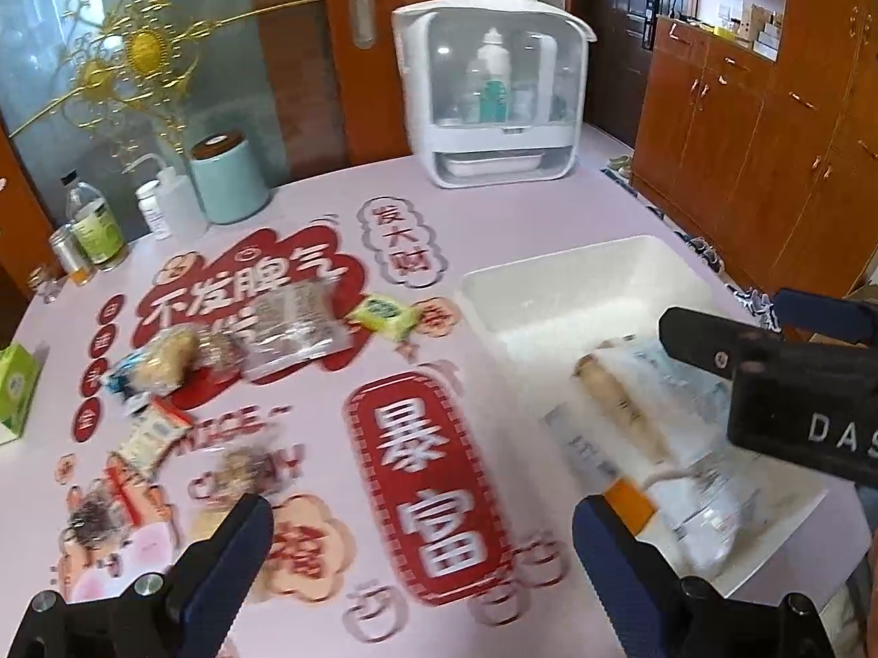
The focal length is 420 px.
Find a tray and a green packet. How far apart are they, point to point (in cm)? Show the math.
Tray: at (557, 275), depth: about 36.7 cm
Green packet: at (384, 316), depth: about 40.9 cm
Offset across the image: about 16.8 cm
Depth offset = 40.9 - 36.7 = 4.2 cm
Straight-line distance = sqrt(offset across the image^2 + depth offset^2) = sqrt(16.8^2 + 4.2^2) = 17.3 cm
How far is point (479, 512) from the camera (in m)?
0.308
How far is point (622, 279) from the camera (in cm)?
39.9
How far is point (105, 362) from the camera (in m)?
0.426
